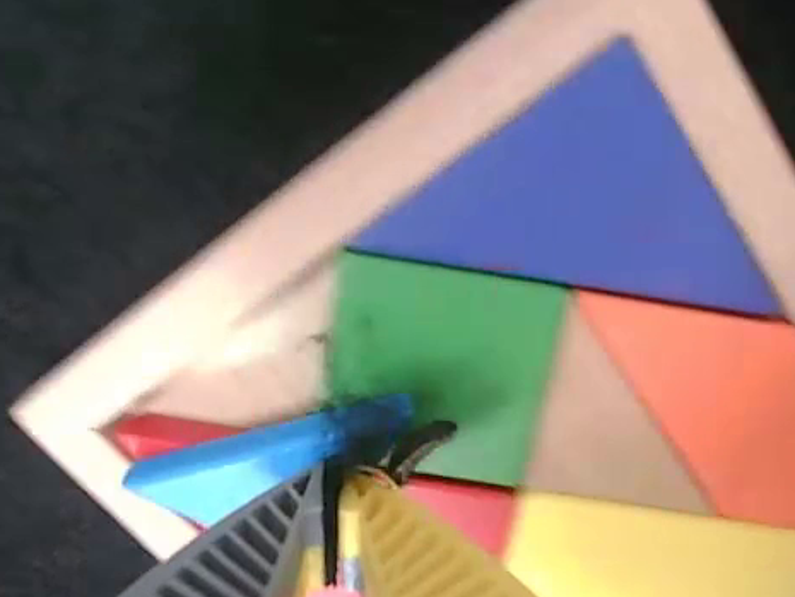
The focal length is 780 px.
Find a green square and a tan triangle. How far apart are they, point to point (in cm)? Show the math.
Green square: at (448, 372), depth ≈ 12.0 cm
Tan triangle: at (611, 440), depth ≈ 12.5 cm
Gap across the image ≈ 2.9 cm
Depth gap = 12.5 - 12.0 = 0.5 cm
Straight-line distance = √(gap across the image² + depth gap²) = √(2.9² + 0.5²) = 2.9 cm
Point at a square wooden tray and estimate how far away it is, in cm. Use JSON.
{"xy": [183, 332], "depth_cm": 12.0}
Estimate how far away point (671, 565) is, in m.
0.135
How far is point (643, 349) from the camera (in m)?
0.118
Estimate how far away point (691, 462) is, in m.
0.126
